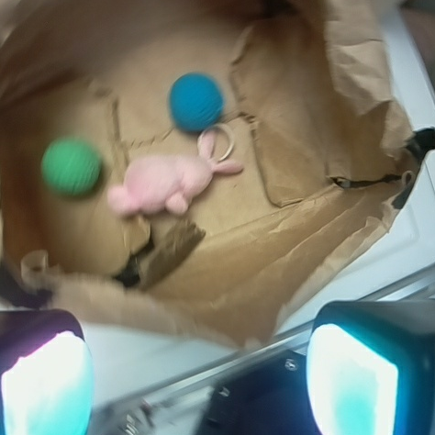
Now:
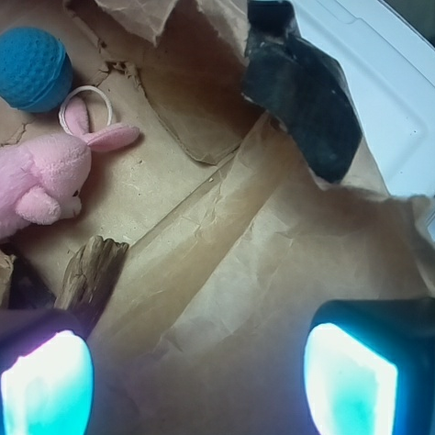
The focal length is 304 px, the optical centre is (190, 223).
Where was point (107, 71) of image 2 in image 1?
[238, 115]
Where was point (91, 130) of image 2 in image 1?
[213, 154]
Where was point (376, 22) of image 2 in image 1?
hidden
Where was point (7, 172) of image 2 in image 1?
[170, 180]
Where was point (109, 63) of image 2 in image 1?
[243, 113]
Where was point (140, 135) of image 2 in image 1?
[242, 169]
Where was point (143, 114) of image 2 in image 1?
[249, 155]
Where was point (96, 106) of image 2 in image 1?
[221, 137]
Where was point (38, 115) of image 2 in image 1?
[182, 126]
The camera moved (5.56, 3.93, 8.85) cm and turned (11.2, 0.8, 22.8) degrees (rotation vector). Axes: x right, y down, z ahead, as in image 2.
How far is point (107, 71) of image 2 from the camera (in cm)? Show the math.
In image 1: (238, 115)
Lens distortion: too large to triangulate
Depth: about 17.1 cm
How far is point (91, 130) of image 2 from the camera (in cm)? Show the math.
In image 1: (213, 154)
Lens distortion: small
With the camera's turn undone = (213, 154) rotated by (-11.2, -0.8, -22.8) degrees = (192, 211)
Shift in x = 192 - 91 = 101 px
Pixels from centre = 192 - 190 = 2 px
Depth = (focal length * move right - pixels from centre * move ahead) / shift = (304 * 5.56 - 2 * 8.85) / 101 = (1690.24 - 17.7) / 101 = 1672.54 / 101 = 16.6 cm
